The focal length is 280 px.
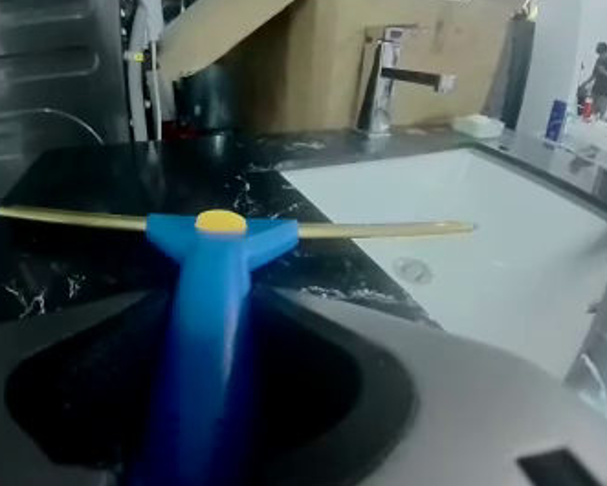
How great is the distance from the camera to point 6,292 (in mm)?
105

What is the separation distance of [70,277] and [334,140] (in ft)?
1.23

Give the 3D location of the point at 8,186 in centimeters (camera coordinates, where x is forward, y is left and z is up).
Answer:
(31.6, 52.3, 6.1)

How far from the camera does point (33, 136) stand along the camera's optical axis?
296 mm

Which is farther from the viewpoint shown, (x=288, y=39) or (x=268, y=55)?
(x=268, y=55)

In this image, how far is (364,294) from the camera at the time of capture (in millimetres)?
177

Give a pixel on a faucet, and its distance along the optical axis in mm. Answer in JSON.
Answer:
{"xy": [384, 98], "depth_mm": 406}

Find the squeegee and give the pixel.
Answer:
(206, 310)

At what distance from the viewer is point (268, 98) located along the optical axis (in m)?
0.54

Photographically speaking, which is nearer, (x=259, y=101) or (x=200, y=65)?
(x=200, y=65)

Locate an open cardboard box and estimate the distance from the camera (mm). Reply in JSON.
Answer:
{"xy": [356, 61], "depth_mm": 399}

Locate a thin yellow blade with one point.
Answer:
[356,230]

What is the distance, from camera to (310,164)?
0.33 m

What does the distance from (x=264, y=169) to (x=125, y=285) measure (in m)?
0.20

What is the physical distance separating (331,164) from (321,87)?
16.9 centimetres

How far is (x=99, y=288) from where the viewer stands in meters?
0.13

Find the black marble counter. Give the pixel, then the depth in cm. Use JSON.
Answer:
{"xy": [65, 189], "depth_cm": 18.9}

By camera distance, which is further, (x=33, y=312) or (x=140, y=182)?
(x=140, y=182)

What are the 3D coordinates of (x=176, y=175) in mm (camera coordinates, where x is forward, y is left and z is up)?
(251, 124, 64)

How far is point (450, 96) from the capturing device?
0.55 meters

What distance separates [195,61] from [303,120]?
23.4 centimetres

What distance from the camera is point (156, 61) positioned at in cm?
36.9

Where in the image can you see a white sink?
[485,208]
